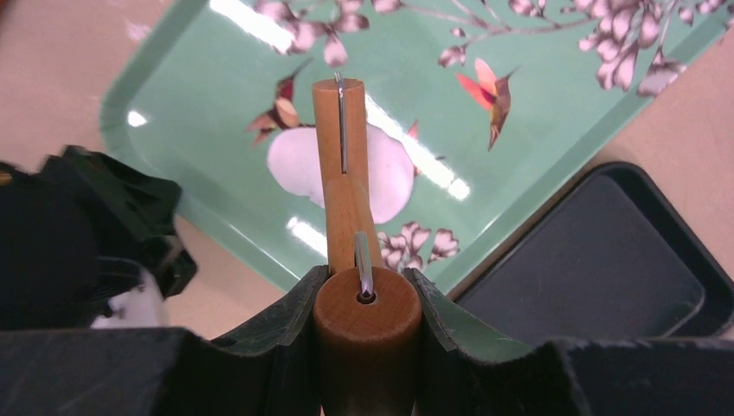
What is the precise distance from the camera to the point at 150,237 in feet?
0.621

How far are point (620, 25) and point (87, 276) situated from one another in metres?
0.393

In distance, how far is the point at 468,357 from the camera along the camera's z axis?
0.205ft

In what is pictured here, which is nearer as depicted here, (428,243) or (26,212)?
(26,212)

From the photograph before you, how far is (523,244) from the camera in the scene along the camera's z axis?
0.347 metres

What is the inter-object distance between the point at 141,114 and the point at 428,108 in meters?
0.222

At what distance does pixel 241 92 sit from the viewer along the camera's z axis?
28.6 cm

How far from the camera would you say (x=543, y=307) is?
375mm

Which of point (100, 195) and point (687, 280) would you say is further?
point (687, 280)

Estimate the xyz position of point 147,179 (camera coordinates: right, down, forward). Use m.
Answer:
(-0.158, -0.023, 0.259)

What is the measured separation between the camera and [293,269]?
1.101 ft

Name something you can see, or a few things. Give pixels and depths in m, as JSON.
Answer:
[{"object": "green tray", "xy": [537, 147], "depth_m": 0.323}, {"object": "flattened dough", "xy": [391, 178], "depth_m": 0.313}]

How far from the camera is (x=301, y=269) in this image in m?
0.336

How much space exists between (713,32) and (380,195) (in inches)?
12.03

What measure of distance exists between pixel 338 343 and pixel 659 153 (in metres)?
0.371

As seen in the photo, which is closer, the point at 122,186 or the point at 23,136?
the point at 122,186

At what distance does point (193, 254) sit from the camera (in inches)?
12.70

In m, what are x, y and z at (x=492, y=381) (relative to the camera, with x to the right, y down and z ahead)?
(0.016, 0.022, 0.050)
